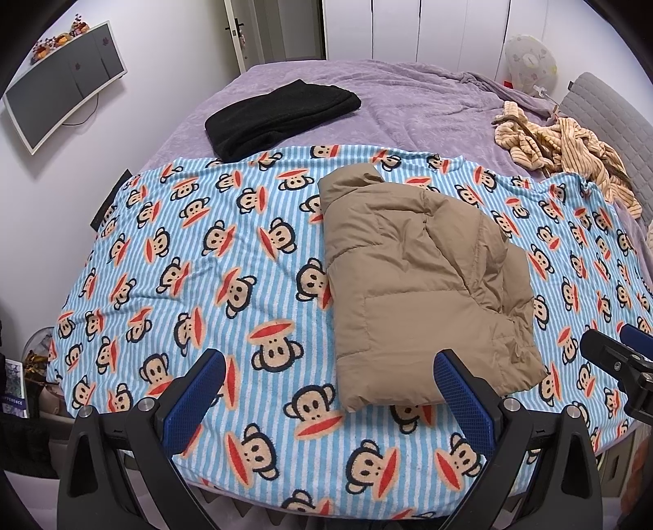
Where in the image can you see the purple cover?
(408,102)

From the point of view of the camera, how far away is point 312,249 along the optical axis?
0.425 meters

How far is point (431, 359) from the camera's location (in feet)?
0.753

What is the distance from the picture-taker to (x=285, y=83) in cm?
85.2

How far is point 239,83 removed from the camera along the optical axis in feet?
2.921

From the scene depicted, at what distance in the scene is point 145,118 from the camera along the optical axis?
1014 millimetres

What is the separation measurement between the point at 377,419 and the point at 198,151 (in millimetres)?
783

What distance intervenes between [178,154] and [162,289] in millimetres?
471

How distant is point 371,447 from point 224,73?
2576mm

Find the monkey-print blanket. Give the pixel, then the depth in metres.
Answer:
[229,253], 0.431 metres

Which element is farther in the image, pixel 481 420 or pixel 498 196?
pixel 498 196

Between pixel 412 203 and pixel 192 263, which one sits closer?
pixel 412 203

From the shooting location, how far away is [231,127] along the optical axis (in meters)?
0.576

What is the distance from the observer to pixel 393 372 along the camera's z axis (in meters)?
0.232

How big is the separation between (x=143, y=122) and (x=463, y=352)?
1836mm

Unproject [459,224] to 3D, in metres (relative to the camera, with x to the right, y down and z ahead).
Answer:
(0.170, -0.070, 0.290)

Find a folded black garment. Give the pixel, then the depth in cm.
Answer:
(282, 116), 57.3 cm

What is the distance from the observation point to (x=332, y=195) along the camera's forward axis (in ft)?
1.220

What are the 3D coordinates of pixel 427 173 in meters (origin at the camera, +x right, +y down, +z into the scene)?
(0.232, -0.247, 0.524)

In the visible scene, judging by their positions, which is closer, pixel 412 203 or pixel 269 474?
pixel 269 474
